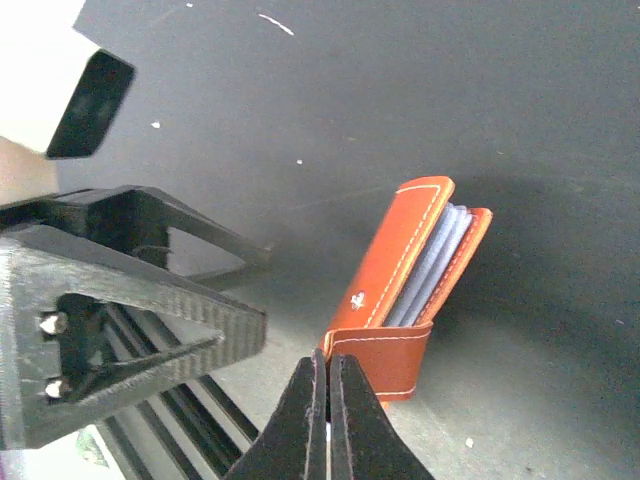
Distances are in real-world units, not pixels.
How far apart, point to point, are the point at (280,347) and the point at (403,130)? Reply in plain English.
Measured point to point, the point at (280,347) and the point at (403,130) are 13.9 cm apart.
Quick one: depth of the point at (23,400)? Reply in plain English.
In this image, the depth of the point at (23,400) is roughly 11.3 cm.
Say the depth of the point at (231,255). Reply in plain English.
The distance between the lens and the point at (231,255) is 25.6 cm.
